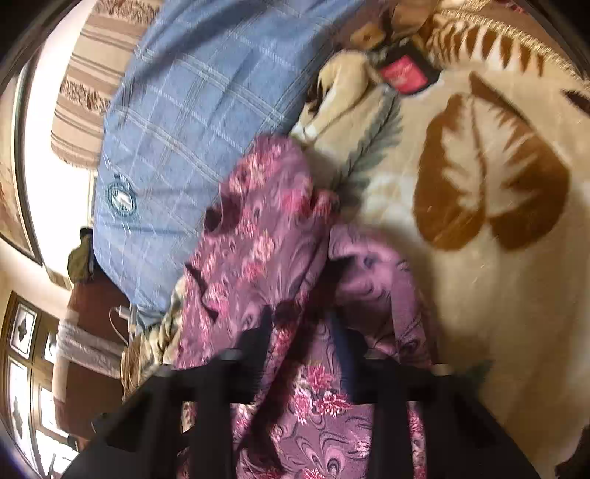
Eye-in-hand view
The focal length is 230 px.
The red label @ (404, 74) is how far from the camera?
About 15.2 centimetres from the camera.

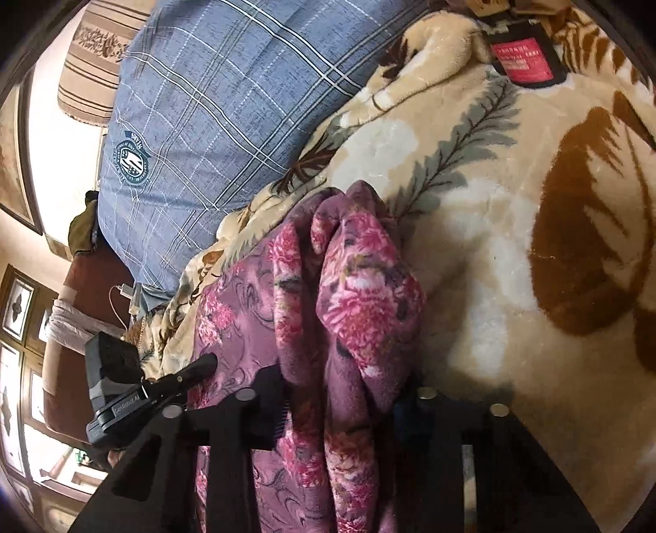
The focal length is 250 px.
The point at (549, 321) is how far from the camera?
About 6.6 centimetres from the camera.

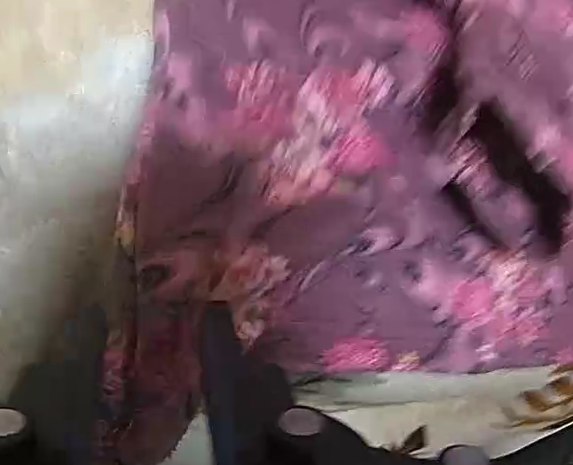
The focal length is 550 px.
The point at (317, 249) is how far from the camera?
About 18.1 centimetres from the camera.

